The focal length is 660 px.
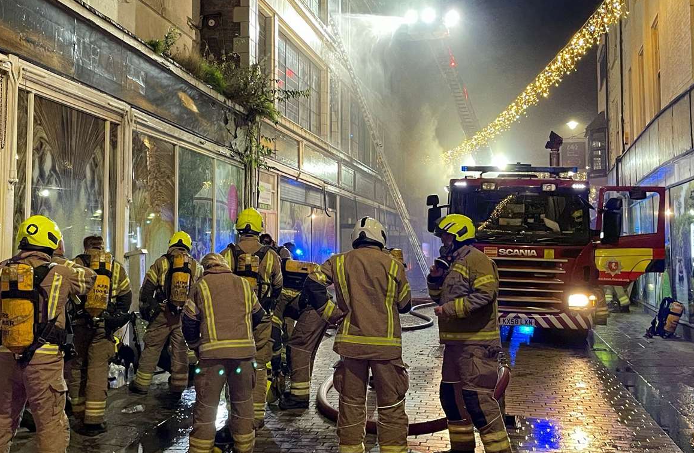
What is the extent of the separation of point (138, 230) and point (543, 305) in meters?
6.08

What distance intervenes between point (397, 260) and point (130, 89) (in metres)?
5.10

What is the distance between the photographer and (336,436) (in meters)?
5.89

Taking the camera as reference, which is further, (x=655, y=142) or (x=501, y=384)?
(x=655, y=142)

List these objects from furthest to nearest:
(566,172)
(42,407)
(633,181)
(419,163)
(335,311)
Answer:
(419,163) → (633,181) → (566,172) → (335,311) → (42,407)

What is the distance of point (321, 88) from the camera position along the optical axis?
18477 mm

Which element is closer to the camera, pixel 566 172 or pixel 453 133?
pixel 566 172

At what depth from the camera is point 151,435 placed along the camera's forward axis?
5.84 metres

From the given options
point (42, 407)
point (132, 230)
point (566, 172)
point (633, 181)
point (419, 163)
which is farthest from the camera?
point (419, 163)

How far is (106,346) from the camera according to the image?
6.11 meters

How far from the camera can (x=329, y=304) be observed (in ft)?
16.2

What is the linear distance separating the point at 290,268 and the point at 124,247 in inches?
106

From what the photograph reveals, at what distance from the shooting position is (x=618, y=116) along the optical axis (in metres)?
24.6

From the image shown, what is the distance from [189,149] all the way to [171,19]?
2.34m

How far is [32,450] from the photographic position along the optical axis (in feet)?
17.4

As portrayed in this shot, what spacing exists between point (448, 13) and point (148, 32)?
35.6 ft

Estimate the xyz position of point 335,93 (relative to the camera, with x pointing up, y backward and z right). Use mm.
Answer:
(3957, -19764, -359)

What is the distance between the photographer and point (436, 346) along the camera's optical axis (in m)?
11.2

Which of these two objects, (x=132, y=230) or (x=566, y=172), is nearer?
(x=132, y=230)

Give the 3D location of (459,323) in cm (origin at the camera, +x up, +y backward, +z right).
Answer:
(-73, -504, 85)

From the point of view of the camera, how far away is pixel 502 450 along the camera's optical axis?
4.75m

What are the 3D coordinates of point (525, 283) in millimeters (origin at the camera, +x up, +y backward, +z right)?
(-869, -10352, 2729)

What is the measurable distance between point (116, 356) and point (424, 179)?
2733cm
